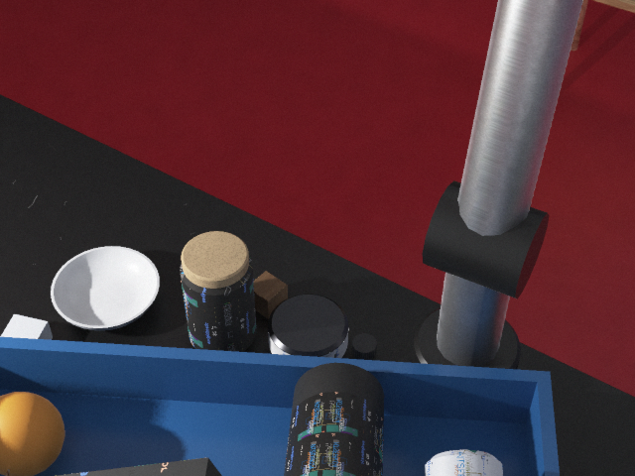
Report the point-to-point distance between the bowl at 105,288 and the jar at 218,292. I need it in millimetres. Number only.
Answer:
201
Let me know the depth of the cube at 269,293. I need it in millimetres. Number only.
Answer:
1130
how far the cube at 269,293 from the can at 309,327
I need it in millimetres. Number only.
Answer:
66
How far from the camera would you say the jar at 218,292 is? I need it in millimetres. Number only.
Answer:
1027
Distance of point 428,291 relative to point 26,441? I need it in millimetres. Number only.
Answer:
1527
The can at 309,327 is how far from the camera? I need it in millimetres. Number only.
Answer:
1094
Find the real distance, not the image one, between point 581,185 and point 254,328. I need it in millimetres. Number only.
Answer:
1700
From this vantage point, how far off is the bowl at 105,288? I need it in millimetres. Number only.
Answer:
1171
